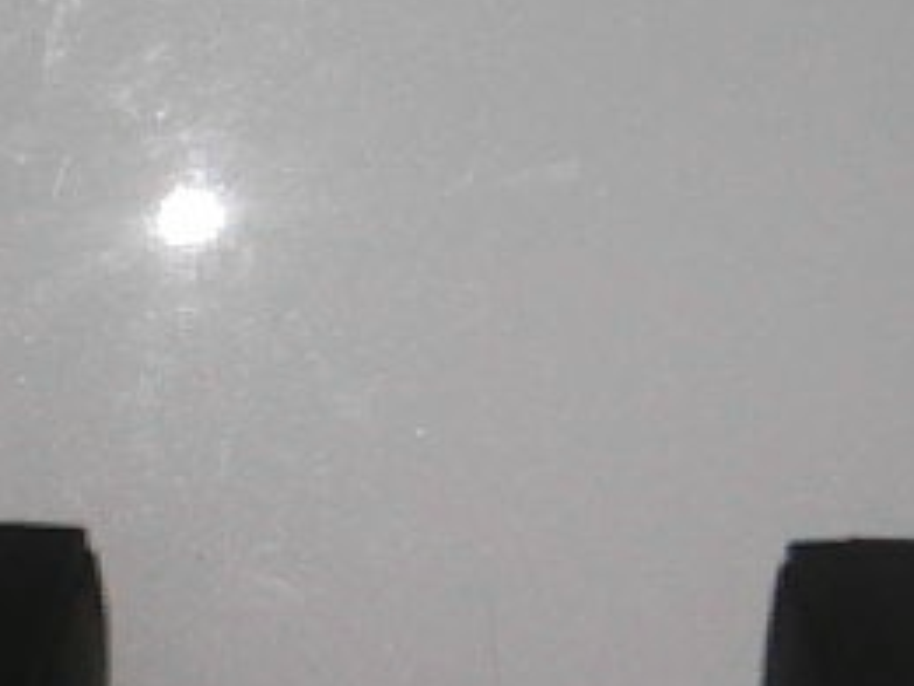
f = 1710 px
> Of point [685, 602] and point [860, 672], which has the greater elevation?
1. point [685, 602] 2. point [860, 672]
2
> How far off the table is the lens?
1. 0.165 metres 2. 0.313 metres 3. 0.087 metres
2
